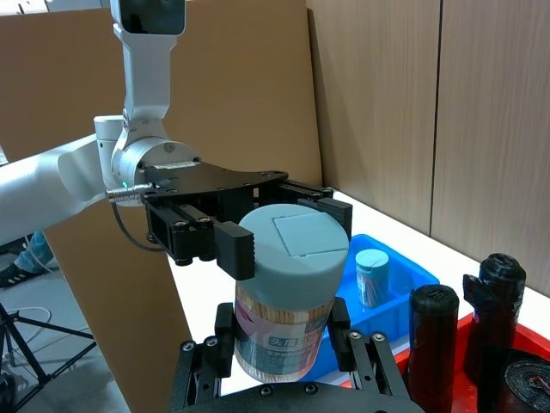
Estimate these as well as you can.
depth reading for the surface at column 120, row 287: 832 mm
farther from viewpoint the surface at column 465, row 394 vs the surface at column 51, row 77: the surface at column 51, row 77
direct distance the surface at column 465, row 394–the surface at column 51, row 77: 866 mm
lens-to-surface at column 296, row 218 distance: 146 mm
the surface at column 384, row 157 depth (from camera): 742 mm
